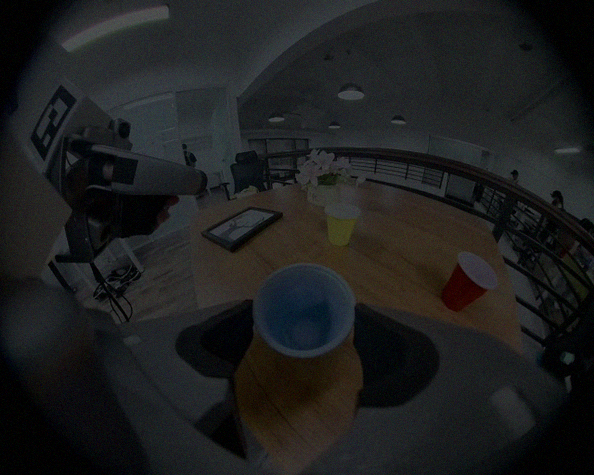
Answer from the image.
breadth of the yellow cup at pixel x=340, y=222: 5.8 centimetres
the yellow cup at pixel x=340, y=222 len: 9.3 centimetres
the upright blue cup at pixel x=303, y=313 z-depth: 11.0 centimetres
